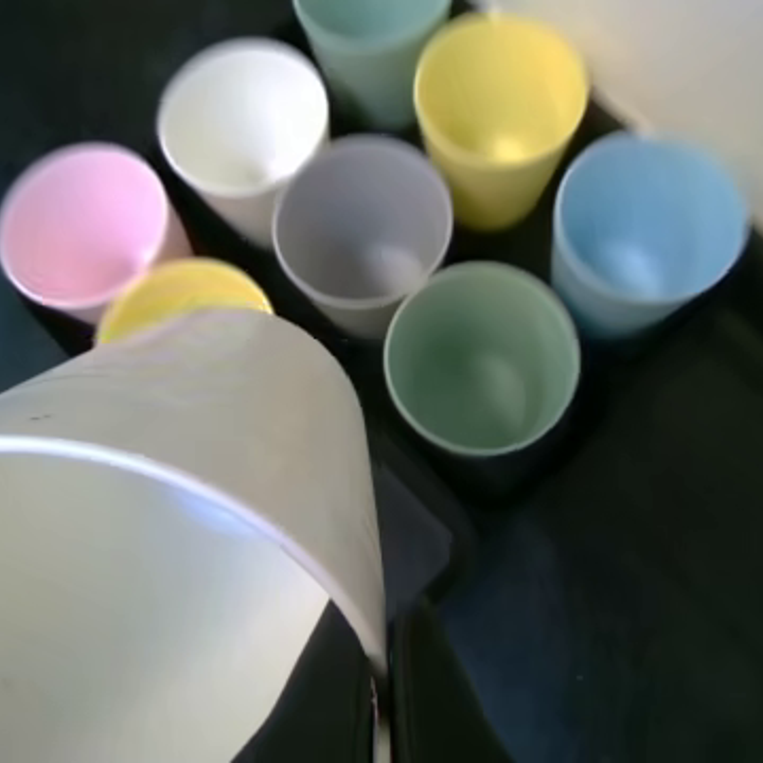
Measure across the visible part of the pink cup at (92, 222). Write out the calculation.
Real size ≈ 7.5 cm
Endpoints: (11, 281), (155, 177)
Apparent size = √((155 - 11)² + (281 - 177)²) = 178 px
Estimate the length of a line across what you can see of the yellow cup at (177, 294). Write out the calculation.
Real size ≈ 6.2 cm
Endpoints: (108, 307), (254, 281)
Apparent size = √((254 - 108)² + (307 - 281)²) = 148 px
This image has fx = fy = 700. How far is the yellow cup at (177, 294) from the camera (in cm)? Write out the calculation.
Distance = focal length × real size / apparent size = 700 × 6.2 / 148 = 29.3 cm
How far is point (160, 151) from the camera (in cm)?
40.1
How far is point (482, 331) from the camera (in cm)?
32.2
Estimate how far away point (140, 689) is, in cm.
11.0
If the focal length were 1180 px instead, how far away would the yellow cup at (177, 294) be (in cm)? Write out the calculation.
Distance = focal length × real size / apparent size = 1180 × 6.2 / 148 = 49.4 cm
